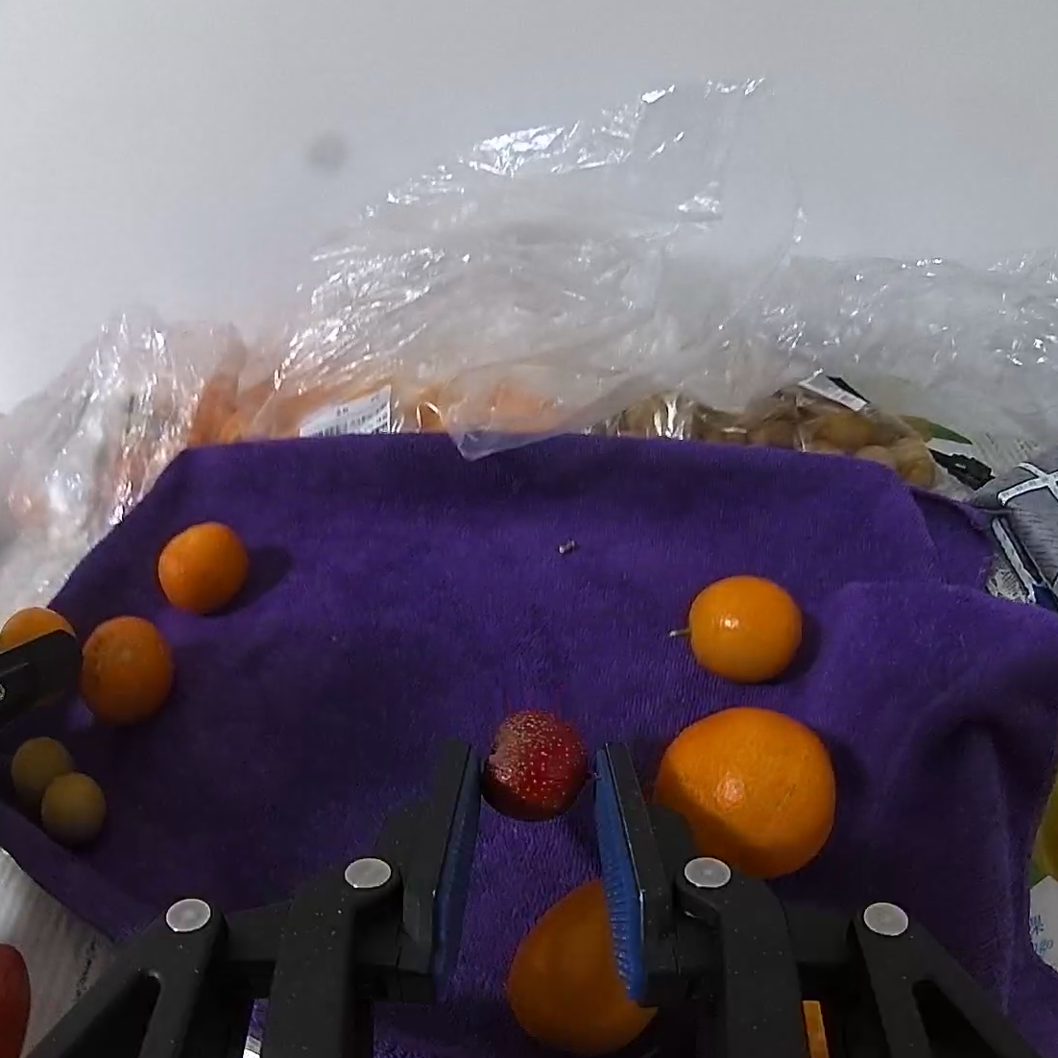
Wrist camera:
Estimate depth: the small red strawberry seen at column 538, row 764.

Roughly 4in

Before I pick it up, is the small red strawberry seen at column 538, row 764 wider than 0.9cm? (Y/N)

Y

